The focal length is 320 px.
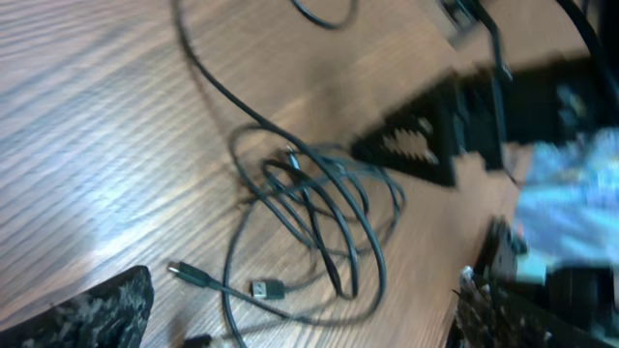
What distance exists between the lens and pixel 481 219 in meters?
0.530

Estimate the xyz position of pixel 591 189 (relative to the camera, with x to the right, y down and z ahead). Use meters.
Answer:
(0.742, 0.040, 0.821)

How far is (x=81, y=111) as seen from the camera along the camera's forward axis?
0.678ft

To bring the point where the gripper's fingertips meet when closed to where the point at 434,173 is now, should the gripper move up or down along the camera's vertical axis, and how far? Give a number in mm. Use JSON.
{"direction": "up", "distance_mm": 35}

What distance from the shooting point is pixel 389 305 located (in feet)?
1.173

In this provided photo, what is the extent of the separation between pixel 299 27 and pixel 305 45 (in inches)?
0.81

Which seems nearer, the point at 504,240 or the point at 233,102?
the point at 233,102

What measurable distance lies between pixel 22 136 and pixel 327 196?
229mm

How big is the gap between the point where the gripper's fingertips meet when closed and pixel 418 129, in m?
0.155

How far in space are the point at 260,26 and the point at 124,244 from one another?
23.1cm

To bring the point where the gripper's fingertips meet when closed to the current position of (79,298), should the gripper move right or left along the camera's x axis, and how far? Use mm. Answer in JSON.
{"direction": "left", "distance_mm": 51}

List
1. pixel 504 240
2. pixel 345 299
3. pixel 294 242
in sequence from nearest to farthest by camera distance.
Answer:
pixel 294 242 → pixel 345 299 → pixel 504 240

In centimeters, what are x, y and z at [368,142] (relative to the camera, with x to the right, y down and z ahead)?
(4.5, -2.5, 24.1)

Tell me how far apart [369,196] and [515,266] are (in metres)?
0.353

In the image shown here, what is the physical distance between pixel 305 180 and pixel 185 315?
15.2cm

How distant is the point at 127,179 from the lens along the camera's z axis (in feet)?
0.711

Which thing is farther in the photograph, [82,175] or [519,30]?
[519,30]

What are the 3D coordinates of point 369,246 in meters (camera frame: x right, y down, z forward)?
(0.067, 0.080, 0.353)

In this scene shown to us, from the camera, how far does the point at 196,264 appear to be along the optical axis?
0.236 metres

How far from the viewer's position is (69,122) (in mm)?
202

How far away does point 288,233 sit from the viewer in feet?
0.953

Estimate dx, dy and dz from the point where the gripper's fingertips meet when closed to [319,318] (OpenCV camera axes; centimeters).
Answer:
(1.0, 10.2, 20.1)

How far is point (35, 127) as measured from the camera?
7.50 inches

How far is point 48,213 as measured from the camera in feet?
0.617

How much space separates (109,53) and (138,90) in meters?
0.031

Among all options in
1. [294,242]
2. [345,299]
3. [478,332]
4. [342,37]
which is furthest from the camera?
[342,37]

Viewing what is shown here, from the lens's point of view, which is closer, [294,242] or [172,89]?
[172,89]
